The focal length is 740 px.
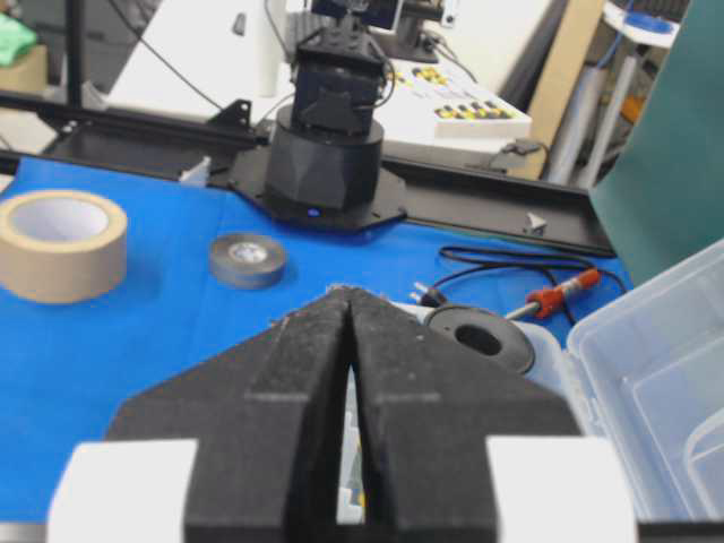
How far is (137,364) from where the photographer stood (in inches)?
21.46

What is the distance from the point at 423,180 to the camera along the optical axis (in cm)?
92.0

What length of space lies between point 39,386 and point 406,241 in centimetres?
36.5

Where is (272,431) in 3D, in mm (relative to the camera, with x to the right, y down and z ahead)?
(-9, 16, 81)

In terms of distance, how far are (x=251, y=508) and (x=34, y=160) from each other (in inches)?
33.68

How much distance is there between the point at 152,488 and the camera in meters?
0.072

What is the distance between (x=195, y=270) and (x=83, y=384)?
0.548 ft

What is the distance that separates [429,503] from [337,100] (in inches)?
26.62

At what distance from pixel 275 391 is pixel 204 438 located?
0.010 metres

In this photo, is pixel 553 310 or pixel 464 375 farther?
pixel 553 310

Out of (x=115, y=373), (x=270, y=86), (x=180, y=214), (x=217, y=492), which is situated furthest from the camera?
(x=270, y=86)

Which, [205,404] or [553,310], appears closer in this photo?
[205,404]

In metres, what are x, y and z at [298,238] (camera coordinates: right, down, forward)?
(-0.058, -0.043, 0.723)

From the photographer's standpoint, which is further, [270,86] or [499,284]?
[270,86]

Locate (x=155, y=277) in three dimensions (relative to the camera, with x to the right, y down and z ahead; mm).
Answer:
(-178, -4, 647)

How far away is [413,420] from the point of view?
0.082 m

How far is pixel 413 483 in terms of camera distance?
7.3cm

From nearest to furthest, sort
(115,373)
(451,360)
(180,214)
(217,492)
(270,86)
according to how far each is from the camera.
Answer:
(217,492), (451,360), (115,373), (180,214), (270,86)

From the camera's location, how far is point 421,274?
68.0 cm

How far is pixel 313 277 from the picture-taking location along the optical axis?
664mm

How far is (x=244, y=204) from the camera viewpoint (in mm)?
776

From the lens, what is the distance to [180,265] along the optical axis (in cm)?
66.6
